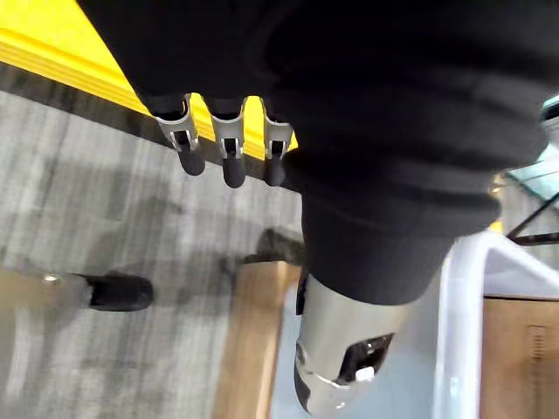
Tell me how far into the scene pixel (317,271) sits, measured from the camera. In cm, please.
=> Somewhere near 6.8 cm.
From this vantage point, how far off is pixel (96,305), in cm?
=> That's 49.1 cm.
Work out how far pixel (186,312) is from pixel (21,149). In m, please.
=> ~0.433 m
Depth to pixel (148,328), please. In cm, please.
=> It's roughly 54.5 cm from the lens.
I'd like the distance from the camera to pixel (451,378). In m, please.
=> Somewhere near 0.213 m.
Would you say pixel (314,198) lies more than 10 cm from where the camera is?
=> no
